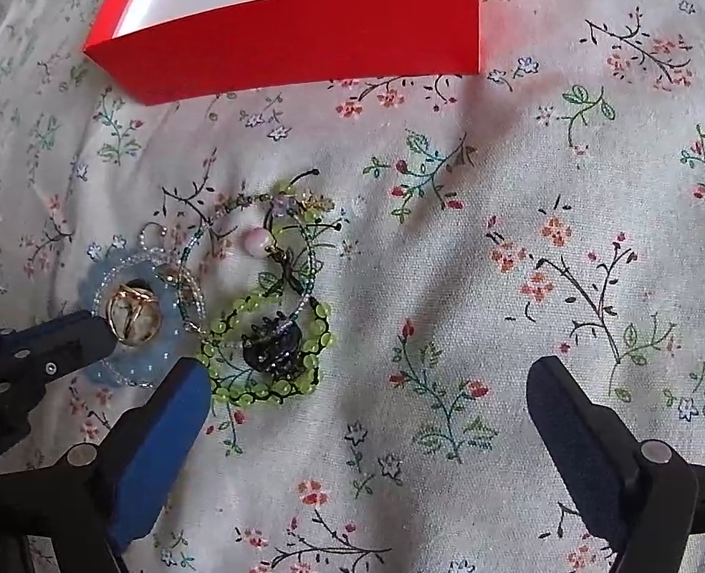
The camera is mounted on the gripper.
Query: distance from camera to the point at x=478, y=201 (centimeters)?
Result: The point at x=478, y=201 sits about 15.2 centimeters away.
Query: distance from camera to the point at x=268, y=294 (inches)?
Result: Roughly 6.8 inches.
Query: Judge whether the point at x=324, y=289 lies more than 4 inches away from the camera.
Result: Yep
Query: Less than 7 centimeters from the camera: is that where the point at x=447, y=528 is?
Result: Nope
